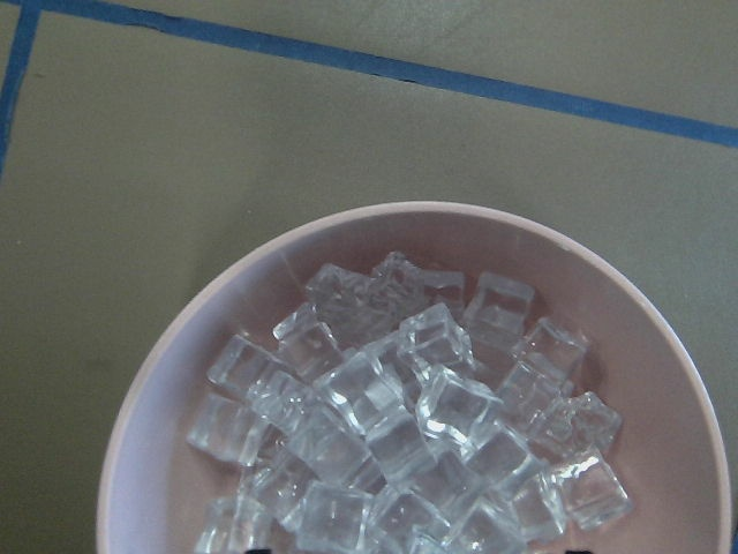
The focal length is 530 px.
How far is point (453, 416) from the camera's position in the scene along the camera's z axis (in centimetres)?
21.0

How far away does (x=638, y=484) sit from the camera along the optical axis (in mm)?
210

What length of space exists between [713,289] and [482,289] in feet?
0.463

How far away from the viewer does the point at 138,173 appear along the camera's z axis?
0.263 metres

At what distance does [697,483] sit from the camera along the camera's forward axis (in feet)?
0.601

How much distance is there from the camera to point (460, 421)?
0.210m

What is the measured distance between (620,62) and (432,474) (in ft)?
0.741

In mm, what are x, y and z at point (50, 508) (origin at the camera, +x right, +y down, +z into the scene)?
(-155, 113, 256)

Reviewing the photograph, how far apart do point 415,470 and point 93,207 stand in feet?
0.643

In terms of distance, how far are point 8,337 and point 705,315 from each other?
34.9 cm

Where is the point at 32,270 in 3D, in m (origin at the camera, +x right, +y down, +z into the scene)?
(-0.165, -0.002, 0.260)

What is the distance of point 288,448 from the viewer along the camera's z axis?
204mm

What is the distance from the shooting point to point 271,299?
0.208 meters

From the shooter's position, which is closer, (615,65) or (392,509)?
(392,509)

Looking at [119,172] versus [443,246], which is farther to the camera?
[119,172]

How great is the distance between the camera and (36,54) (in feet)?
0.862

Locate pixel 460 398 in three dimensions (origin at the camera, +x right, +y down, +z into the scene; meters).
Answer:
(0.036, 0.049, 0.211)

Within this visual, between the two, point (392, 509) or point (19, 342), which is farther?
point (19, 342)

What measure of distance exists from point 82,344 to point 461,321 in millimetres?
183

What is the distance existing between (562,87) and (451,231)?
0.450 ft

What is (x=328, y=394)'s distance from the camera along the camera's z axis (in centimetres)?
20.6
